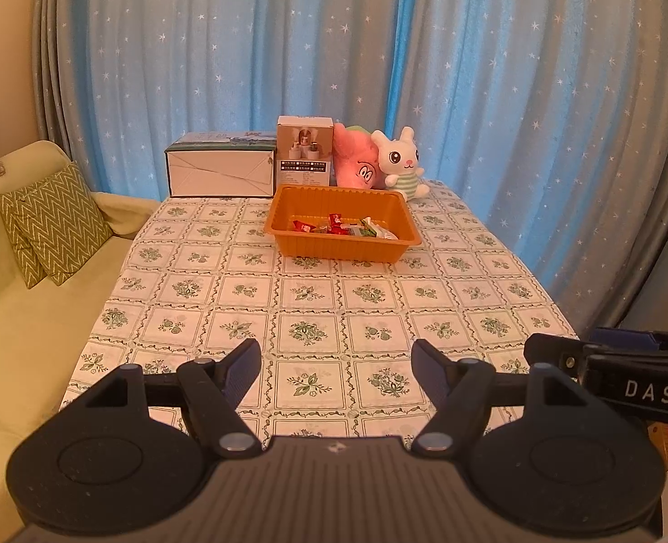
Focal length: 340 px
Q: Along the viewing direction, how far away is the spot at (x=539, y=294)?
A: 23.0 in
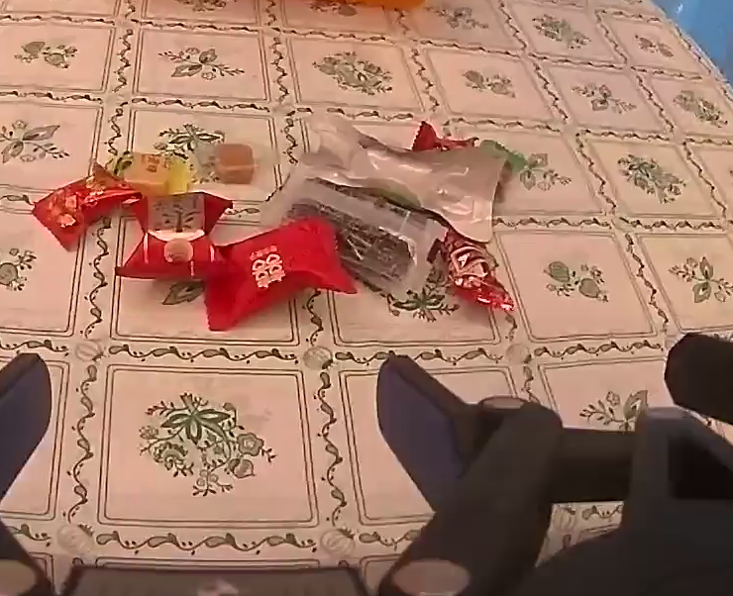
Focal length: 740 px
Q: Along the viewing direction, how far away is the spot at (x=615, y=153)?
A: 19.5 in
